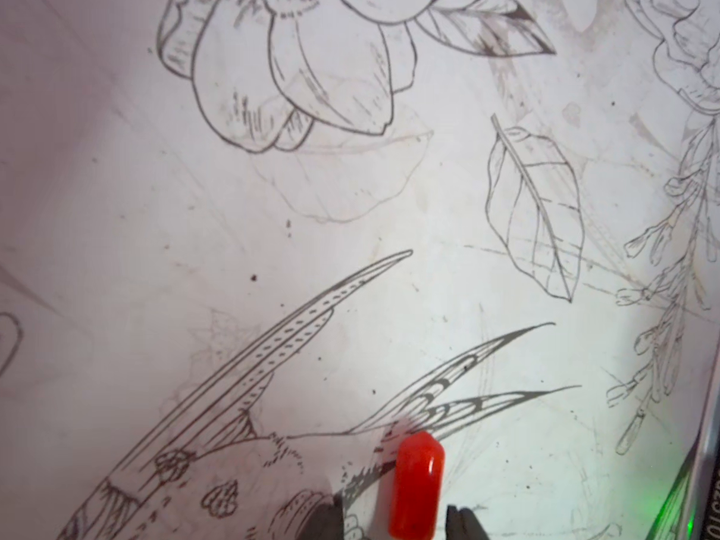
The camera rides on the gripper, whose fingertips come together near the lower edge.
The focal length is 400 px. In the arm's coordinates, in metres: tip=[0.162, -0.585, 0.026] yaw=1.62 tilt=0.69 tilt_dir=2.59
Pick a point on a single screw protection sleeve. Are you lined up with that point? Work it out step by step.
Single screw protection sleeve: at (416, 486)
Spot straight below the gripper: (390, 524)
Offset right in the image ~ 0.006 m
Offset up in the image ~ 0.008 m
Image right, in the arm's axes = (cos(yaw), sin(yaw)) = (cos(1.62), sin(1.62)) = (-0.049, 0.999)
Image up, in the arm's axes = (-sin(yaw), cos(yaw)) = (-0.999, -0.049)
Move = offset right * image right + offset up * image up = 0.006 * (-0.049, 0.999) + 0.008 * (-0.999, -0.049) = (-0.008, 0.006) m
Target = tip + move = (0.162, -0.585) + (-0.008, 0.006) = (0.154, -0.579) m
Length of the move = sqrt((-0.008)**2 + 0.006**2) = 0.010 m
Lined up (within 0.02 m)? 0.010 < 0.02, so yes
